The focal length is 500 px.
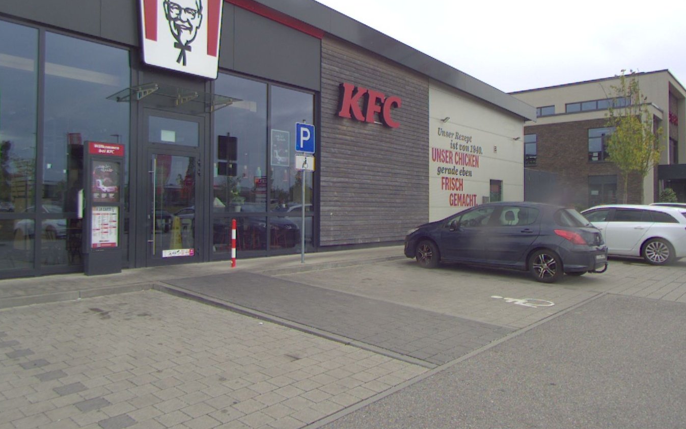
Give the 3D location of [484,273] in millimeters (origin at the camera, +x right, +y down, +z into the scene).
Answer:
(2762, 1110, 10041)

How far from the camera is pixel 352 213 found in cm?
1430

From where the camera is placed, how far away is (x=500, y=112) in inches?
879

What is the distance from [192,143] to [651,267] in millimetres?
10457

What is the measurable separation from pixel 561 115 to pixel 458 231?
26.2m

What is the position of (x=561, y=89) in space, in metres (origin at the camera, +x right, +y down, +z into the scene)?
(15.70, -8.65, 36.55)

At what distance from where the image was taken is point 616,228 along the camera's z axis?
13.7m

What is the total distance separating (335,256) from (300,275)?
239 cm

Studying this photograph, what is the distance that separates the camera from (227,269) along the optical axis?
9039mm

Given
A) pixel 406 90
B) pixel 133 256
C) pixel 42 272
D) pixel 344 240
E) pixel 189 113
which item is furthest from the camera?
pixel 406 90

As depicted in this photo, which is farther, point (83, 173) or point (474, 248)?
point (474, 248)

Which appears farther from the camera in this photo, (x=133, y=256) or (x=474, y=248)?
(x=474, y=248)

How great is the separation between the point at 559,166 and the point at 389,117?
22.2 meters

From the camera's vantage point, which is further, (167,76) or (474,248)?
(474,248)

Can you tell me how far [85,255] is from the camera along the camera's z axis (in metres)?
8.41

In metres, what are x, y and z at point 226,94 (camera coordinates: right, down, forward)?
(-2.39, -2.38, 10.11)

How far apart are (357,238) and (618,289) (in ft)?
24.4

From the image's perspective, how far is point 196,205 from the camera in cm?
1060

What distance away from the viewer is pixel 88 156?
8.38 meters

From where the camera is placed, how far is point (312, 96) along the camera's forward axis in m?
13.2

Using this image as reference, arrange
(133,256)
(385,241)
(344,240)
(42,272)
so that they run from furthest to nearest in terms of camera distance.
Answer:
(385,241) → (344,240) → (133,256) → (42,272)

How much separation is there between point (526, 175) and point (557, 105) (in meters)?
15.0

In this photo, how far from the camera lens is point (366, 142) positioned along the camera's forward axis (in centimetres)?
1478
